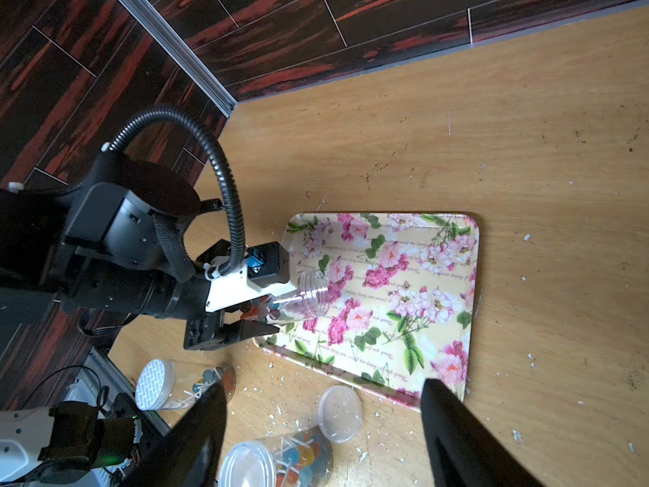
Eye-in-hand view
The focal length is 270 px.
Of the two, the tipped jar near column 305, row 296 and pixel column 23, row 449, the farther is pixel column 23, row 449.
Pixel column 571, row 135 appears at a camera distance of 0.32 meters.
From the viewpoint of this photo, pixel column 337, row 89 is 0.58 meters away.
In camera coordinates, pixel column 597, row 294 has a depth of 0.26 meters.
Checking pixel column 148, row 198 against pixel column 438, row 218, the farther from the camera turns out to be pixel column 438, row 218.
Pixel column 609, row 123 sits 0.31 meters from the camera.
